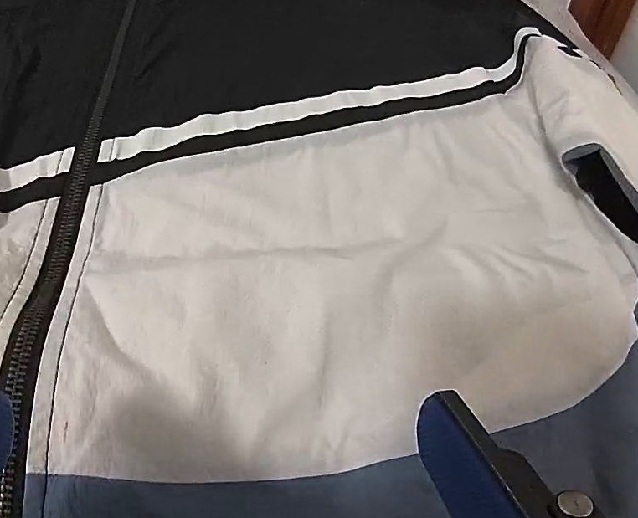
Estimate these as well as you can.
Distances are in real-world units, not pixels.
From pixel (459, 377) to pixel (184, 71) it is 21.4 centimeters.
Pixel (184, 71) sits 27.3 centimeters from the camera.
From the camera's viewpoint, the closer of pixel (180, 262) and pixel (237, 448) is pixel (237, 448).
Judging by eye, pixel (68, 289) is 16.7 centimeters from the camera.
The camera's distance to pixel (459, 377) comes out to 18.2 centimeters.
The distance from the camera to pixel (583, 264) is 23.5 centimeters.
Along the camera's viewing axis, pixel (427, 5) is 40.9 centimeters out.
